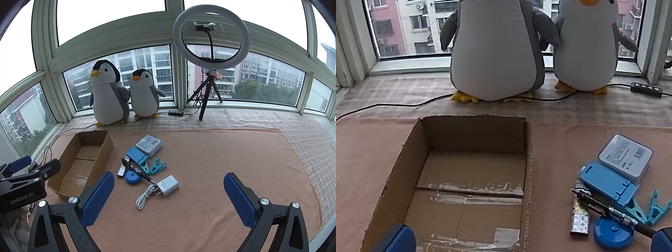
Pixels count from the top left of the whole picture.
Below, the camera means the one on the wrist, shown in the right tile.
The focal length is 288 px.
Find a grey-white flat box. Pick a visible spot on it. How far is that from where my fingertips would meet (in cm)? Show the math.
Where the fingertips would meet: pixel (534, 217), depth ≈ 13.1 cm
Grey-white flat box: pixel (626, 158), depth ≈ 40.0 cm
Forward = object depth - fingertip depth = 40.0 - 13.1 = 26.9 cm
Right of the fingertips ≈ 13.2 cm
Down from the fingertips ≈ -1.1 cm
Total distance = sqrt(forward^2 + right^2 + down^2) = sqrt(26.9^2 + 13.2^2 + (-1.1)^2) = 30.0 cm
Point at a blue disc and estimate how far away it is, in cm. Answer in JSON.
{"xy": [612, 235], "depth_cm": 32.3}
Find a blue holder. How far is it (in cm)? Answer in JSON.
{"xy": [606, 183], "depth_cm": 37.5}
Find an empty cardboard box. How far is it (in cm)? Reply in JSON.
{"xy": [466, 197], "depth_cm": 37.4}
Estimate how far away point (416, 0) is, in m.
0.549
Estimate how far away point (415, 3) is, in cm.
55.5
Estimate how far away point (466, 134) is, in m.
0.420
